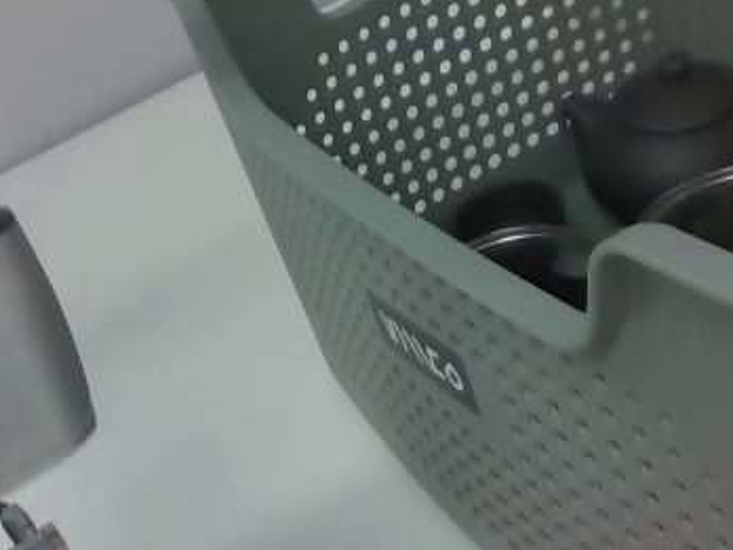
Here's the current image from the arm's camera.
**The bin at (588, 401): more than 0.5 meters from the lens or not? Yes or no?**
no

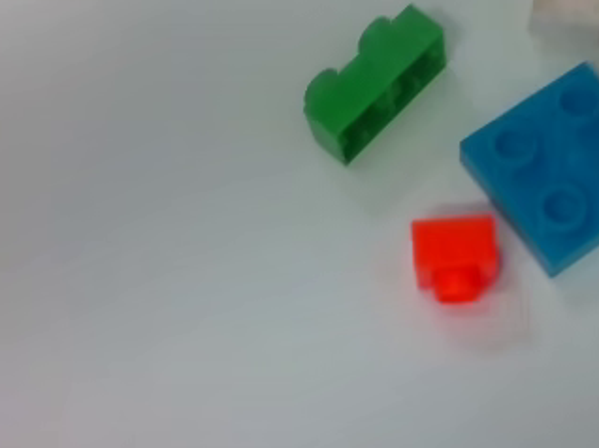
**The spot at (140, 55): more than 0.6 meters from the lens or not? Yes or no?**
no

